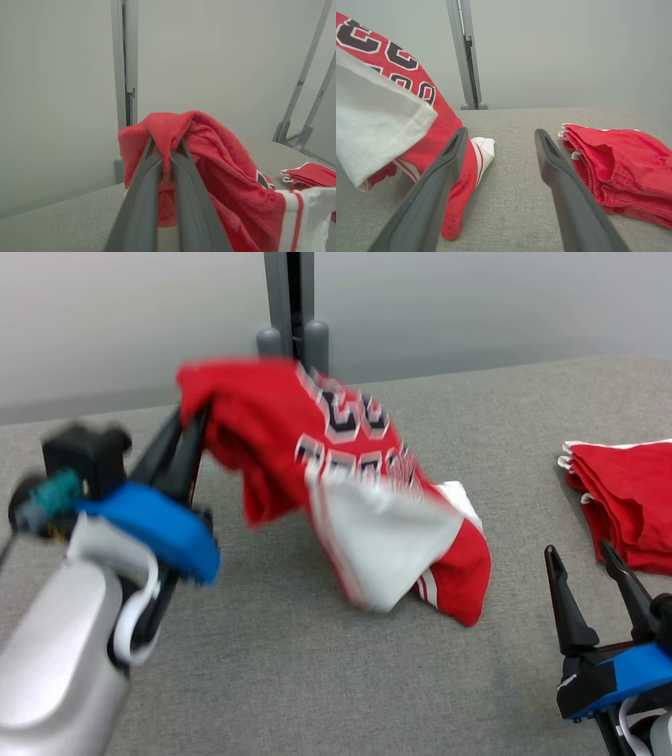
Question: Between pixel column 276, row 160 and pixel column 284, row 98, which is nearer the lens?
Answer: Pixel column 276, row 160.

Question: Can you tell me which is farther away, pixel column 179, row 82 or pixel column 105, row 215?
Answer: It would be pixel column 179, row 82.

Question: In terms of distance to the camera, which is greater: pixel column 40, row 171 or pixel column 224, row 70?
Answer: Pixel column 224, row 70 lies farther out.

